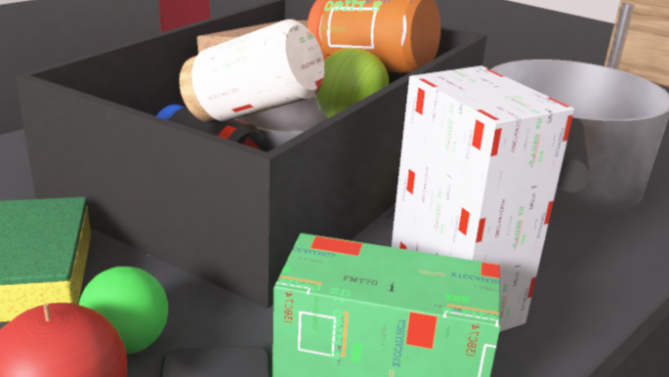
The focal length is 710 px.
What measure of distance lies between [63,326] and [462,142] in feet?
0.838

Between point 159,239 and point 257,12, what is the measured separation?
1.186 feet

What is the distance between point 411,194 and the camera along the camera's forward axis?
0.503 m

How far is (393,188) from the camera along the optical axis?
650mm

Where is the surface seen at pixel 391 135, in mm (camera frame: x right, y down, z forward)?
(48, -46, 612)

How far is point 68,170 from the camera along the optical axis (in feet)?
1.913

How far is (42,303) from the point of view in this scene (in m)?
0.480

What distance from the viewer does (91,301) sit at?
0.434 m

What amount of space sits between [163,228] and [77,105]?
4.58 inches

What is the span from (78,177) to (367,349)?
0.990ft

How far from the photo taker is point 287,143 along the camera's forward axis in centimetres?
48.2

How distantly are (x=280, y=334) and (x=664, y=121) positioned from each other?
0.424 meters

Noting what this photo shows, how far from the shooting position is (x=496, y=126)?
16.27 inches

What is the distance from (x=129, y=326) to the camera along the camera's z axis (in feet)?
1.417

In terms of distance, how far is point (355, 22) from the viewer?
0.693 meters

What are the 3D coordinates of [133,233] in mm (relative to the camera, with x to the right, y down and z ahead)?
(-163, 37, 568)

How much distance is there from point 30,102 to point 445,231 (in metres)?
0.354

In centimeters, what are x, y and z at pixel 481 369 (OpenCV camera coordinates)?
(8.3, 10.2, 40.4)
